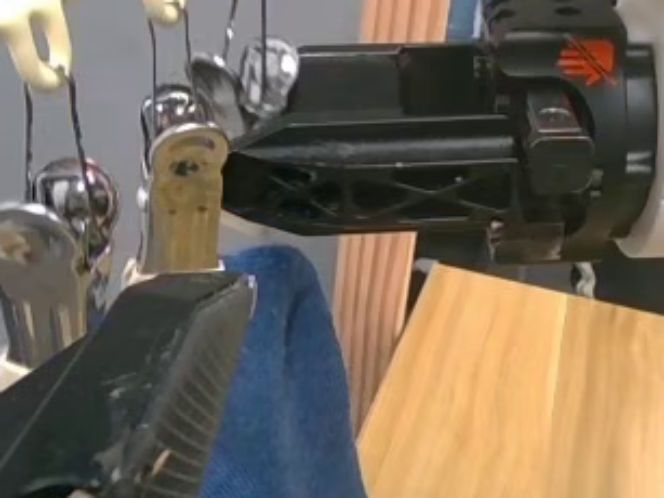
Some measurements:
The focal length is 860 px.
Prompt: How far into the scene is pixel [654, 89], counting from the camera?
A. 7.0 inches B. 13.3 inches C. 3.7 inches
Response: A

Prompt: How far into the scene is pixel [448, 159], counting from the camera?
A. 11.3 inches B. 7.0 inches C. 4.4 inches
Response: B

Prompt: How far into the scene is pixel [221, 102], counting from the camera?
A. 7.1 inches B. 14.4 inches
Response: A

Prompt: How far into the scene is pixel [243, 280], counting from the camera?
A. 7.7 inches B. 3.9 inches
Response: B

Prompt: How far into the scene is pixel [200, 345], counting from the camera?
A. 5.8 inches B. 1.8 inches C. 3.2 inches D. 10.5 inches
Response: C

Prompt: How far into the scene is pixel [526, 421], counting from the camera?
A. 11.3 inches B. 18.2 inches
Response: B

